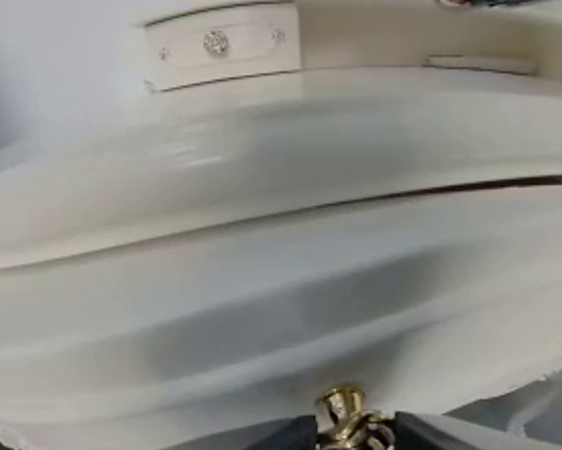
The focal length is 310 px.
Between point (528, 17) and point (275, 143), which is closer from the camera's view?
point (275, 143)

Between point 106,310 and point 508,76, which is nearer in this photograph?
point 106,310

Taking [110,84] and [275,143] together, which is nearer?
[275,143]

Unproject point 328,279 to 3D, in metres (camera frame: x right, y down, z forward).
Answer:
(0.016, 0.019, 0.103)

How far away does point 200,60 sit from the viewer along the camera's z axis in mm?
347

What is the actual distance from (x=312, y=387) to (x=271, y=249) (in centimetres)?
5.7

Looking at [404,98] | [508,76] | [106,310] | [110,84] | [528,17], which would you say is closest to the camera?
[404,98]

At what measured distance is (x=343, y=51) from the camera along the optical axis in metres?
0.39

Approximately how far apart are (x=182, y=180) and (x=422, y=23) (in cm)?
44.0

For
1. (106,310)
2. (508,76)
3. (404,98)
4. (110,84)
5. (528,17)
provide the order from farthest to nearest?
(110,84) > (508,76) > (528,17) > (106,310) > (404,98)

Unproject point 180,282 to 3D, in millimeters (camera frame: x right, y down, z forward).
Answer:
(-36, 20, 109)

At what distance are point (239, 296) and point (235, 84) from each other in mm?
312

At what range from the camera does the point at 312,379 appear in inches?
4.28

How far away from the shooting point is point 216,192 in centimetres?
10.9

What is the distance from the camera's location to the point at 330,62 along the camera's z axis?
0.40 metres

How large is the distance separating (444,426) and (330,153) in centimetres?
9.6

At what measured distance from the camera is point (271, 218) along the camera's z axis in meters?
0.11

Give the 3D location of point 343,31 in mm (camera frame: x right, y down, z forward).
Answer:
(70, -254, 369)

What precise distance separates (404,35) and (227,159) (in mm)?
418

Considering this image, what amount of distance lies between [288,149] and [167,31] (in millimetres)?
339

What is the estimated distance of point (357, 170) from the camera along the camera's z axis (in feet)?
0.34

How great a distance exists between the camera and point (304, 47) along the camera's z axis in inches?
14.80

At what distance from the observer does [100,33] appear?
430mm
